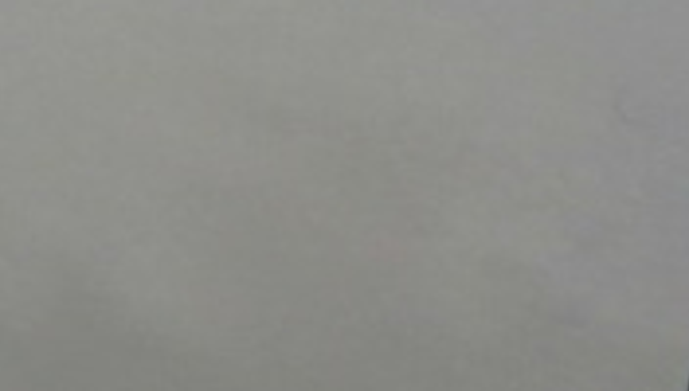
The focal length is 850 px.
depth to point (452,29)	255 mm
larger camera distance point (322,283) or point (201,91)	point (201,91)
point (679,295) depth from viewpoint	210 mm
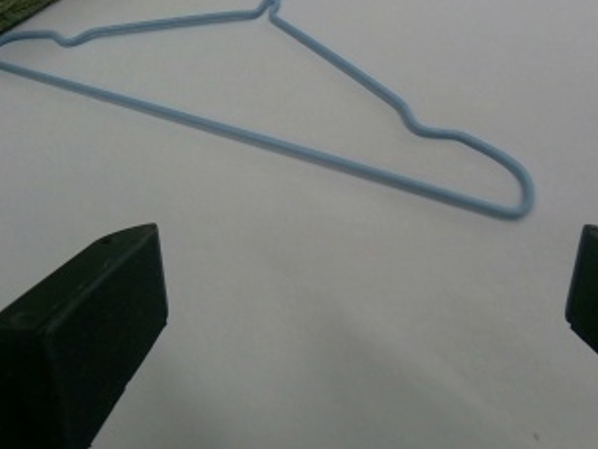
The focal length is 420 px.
depth to point (566,244)	185 mm
larger camera distance point (55,89) or point (368,136)	point (55,89)
point (297,33) depth from viewpoint	279 mm
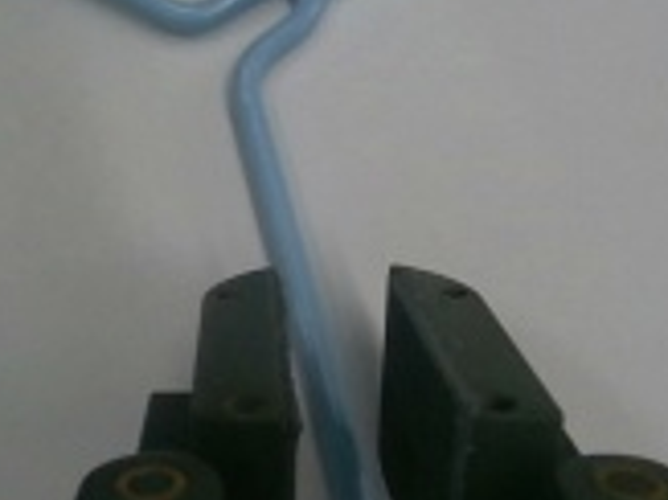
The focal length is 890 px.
depth to point (444,170)	126 mm
point (588,26) depth from viewpoint	135 mm
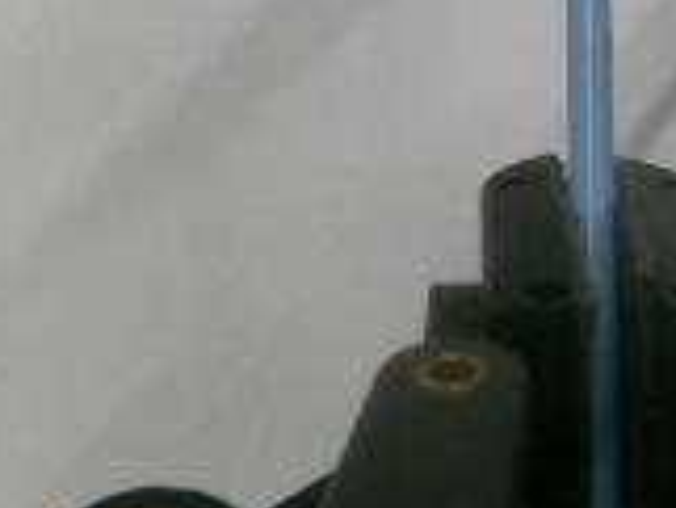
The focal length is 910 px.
depth to point (379,468)	67 mm
point (56,358) depth from viewpoint	159 mm
